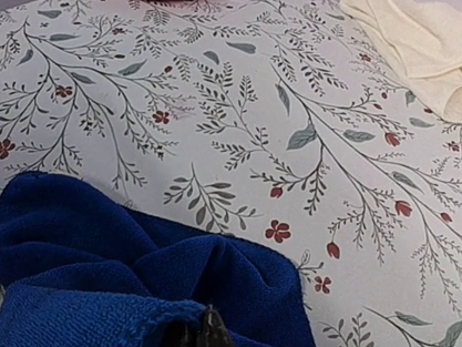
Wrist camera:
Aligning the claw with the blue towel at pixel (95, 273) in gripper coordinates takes 4.8 cm to the left and 5.0 cm down.
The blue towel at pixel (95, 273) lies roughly 9.5 cm from the fingertips.
